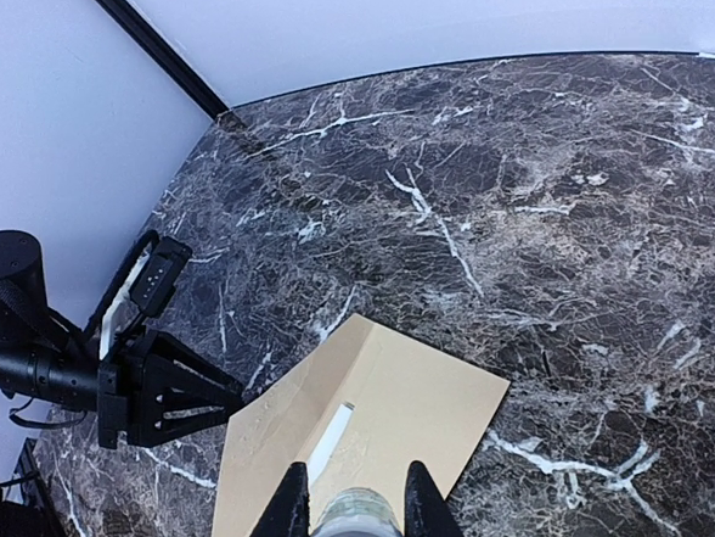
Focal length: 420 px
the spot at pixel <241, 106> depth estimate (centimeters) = 68.0
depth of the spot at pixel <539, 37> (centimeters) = 37.7
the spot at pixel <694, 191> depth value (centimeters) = 22.3
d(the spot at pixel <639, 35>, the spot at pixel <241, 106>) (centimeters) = 61.6
